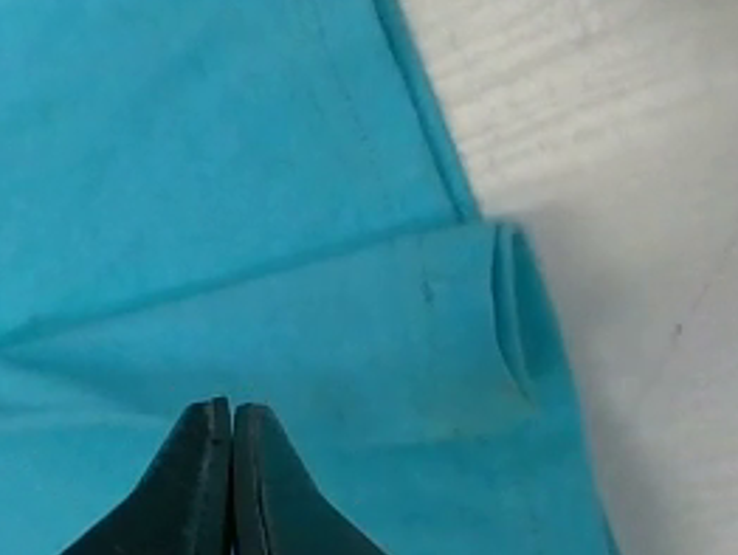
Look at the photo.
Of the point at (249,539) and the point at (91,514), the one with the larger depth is the point at (91,514).
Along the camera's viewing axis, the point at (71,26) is 228 millimetres out.
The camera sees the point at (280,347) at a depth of 224 millimetres.
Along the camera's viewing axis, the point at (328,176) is 219 millimetres out.
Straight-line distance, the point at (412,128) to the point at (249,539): 129 millimetres.
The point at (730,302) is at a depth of 208 millimetres.
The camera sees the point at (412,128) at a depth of 215 millimetres.
